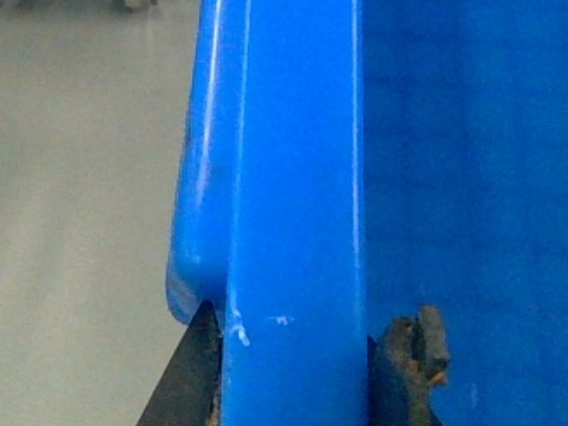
1. How far from the camera would you say point (480, 116) is, in metres? Number only.
0.274
2. Quick one: depth of point (350, 400), in metres? Number only.
0.077
3. Work out how far point (350, 393) is from point (307, 170). Measure in metres. Number only.
0.025
4. what depth is point (413, 44) at
Measure in metres. Number only.
0.282
5. distance from camera to point (186, 409), in metres? Number only.
0.072
